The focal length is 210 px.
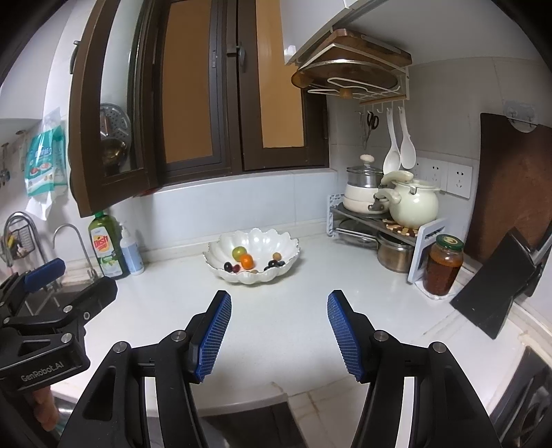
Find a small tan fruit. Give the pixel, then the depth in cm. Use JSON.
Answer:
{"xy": [276, 255], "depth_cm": 65.5}

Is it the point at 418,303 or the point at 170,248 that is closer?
the point at 418,303

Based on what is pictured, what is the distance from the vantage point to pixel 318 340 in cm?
37.6

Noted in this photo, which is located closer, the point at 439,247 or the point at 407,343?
the point at 407,343

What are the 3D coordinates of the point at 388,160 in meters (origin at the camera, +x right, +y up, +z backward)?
(0.348, 0.244, -0.578)

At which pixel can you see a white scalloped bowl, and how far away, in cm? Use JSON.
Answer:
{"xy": [253, 241], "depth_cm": 73.5}

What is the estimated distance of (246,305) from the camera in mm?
486

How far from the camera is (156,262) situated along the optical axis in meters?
0.696

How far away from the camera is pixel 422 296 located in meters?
0.446

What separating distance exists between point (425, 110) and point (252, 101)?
60.5 cm

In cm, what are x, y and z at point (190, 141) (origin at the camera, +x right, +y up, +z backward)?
(-35.2, 38.3, -73.6)

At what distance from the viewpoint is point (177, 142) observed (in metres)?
0.721

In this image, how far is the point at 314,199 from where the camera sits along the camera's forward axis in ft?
2.671

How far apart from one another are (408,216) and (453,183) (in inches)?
7.49

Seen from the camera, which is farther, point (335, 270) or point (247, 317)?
point (335, 270)

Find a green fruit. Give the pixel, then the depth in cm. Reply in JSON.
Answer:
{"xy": [238, 253], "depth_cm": 64.4}

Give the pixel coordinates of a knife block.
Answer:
(497,285)

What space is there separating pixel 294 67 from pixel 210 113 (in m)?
0.391

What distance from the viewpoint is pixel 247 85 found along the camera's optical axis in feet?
2.086

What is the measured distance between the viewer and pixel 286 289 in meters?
0.536

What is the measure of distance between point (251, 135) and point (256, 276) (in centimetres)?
51.4
